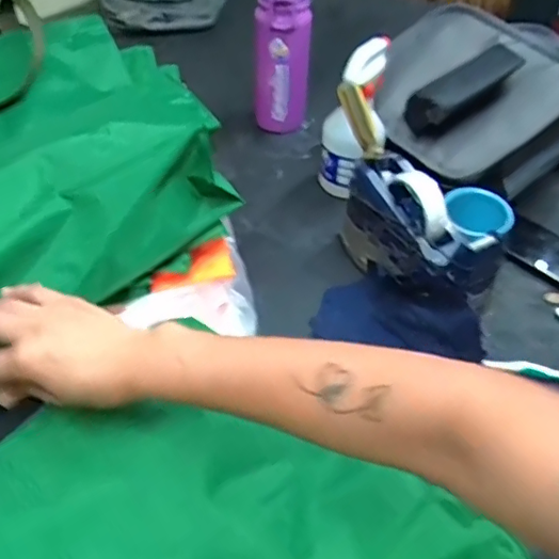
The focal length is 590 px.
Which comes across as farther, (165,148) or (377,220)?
(377,220)

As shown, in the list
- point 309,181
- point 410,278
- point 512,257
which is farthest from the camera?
point 309,181

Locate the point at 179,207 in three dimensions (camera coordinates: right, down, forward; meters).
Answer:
(-0.097, -0.070, 0.578)

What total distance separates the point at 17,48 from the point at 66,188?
0.24m

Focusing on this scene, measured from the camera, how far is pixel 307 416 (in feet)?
1.17

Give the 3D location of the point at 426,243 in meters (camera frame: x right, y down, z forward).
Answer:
(0.148, -0.036, 0.599)

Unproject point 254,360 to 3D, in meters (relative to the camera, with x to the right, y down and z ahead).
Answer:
(-0.016, 0.051, 0.373)

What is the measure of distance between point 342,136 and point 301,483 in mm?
446

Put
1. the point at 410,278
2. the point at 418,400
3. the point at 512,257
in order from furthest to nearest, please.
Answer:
1. the point at 512,257
2. the point at 410,278
3. the point at 418,400

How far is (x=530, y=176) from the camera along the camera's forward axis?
0.81m

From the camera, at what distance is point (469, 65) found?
75.6cm

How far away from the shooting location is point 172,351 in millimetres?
388

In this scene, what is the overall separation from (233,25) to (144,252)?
744 mm

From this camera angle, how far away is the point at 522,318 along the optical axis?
2.152 feet

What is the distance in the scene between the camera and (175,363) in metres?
0.38

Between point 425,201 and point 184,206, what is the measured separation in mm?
243

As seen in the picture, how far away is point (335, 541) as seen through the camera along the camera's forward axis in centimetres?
44.3

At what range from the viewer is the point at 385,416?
334 mm

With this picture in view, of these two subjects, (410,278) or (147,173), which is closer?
(147,173)

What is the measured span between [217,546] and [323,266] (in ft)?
1.15

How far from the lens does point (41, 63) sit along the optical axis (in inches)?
27.47

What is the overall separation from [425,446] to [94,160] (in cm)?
39.9

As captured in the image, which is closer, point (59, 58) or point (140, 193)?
point (140, 193)
